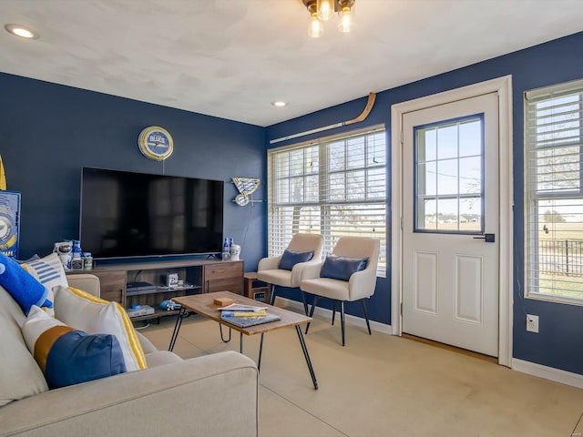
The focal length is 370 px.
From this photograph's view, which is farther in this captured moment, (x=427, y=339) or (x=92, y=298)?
(x=427, y=339)

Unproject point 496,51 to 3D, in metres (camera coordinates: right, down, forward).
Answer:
(1.54, -1.26, 2.77)

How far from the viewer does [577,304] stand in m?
2.46

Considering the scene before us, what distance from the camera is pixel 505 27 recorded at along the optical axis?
2.43 m

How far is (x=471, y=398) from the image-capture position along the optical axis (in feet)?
7.41

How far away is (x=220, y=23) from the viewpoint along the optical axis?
2.40 m

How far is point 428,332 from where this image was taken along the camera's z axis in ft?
10.8

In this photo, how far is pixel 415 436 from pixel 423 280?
1676 mm

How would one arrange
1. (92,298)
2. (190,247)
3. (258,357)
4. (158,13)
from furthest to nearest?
(190,247) > (258,357) > (158,13) > (92,298)

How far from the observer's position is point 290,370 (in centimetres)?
263

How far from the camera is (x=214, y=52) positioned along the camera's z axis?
111 inches

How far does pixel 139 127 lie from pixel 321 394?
3295mm

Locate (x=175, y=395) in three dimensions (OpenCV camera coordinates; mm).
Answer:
(-335, 511, 1064)

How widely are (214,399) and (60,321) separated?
630 millimetres

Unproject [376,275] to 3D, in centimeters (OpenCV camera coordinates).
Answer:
(85, 57, 368)

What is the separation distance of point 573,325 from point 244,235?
3.53m

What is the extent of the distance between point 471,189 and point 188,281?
10.00 feet

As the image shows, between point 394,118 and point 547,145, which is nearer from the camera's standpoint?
point 547,145

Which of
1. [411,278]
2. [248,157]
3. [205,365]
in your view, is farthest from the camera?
[248,157]

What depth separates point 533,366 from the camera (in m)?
2.63

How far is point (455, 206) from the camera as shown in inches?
124

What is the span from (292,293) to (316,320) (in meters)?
0.73
